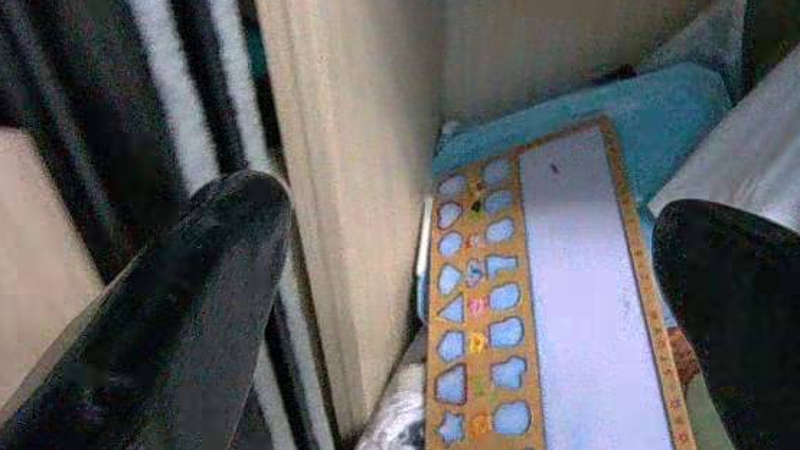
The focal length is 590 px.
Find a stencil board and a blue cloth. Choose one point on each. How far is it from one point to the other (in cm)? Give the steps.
Stencil board: pixel (558, 417), depth ≈ 43.5 cm
Blue cloth: pixel (660, 113), depth ≈ 53.6 cm
Difference across the image ≈ 26.4 cm
Depth difference = 53.6 - 43.5 = 10.1 cm
Distance = sqrt(difference across the image^2 + depth difference^2) = sqrt(26.4^2 + 10.1^2) = 28.3 cm
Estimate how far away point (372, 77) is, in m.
0.381
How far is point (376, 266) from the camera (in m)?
0.441
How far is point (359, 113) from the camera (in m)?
0.361
